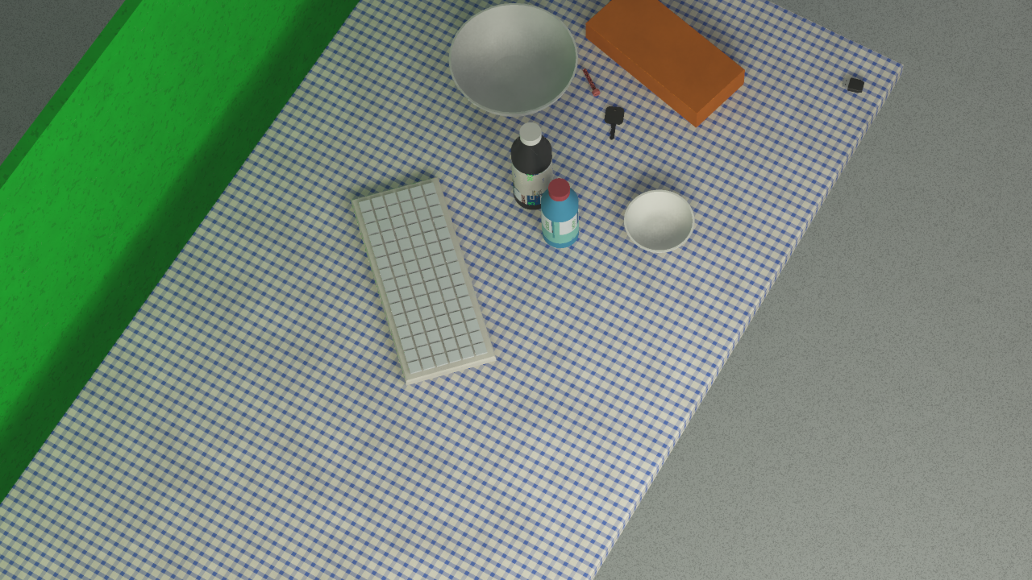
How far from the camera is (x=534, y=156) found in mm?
3976

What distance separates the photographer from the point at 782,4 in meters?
4.994

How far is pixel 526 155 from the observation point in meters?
3.975

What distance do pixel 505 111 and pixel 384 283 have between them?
0.324 metres

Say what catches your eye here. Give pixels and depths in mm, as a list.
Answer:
- bowl (659, 221): 4080 mm
- key (613, 118): 4158 mm

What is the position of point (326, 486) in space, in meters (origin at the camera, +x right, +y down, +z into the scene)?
(-0.260, 0.269, 3.918)

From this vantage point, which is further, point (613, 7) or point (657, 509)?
point (657, 509)

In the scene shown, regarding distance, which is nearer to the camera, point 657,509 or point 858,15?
point 657,509

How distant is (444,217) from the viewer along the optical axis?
4.082m

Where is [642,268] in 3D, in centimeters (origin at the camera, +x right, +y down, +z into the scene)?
(18.0, -3.0, 405.2)

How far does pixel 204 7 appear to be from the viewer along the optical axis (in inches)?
157.18

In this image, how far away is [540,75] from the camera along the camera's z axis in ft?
13.758

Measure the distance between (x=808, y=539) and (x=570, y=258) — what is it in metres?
0.764

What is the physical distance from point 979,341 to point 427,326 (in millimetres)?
1125

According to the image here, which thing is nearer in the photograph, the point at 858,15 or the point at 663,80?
the point at 663,80

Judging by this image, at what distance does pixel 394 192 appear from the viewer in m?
4.099

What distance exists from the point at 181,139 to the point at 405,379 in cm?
50.4

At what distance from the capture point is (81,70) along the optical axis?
147.71 inches
